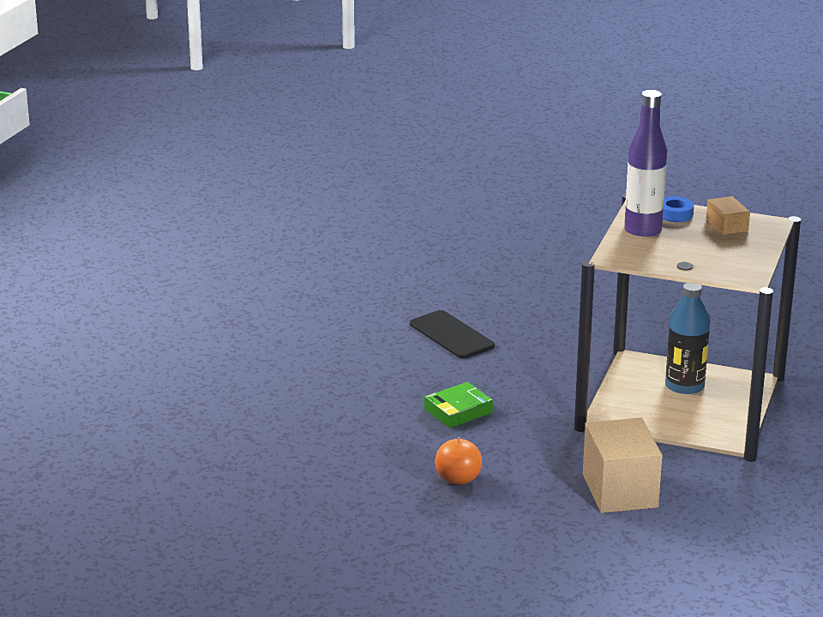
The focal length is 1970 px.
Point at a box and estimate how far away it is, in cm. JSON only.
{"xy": [458, 404], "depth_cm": 320.4}
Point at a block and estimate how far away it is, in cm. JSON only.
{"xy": [728, 215], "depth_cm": 312.5}
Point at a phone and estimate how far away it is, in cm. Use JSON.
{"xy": [452, 334], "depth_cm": 345.1}
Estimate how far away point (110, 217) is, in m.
3.892
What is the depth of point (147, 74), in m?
4.577
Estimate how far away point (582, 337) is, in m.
3.100
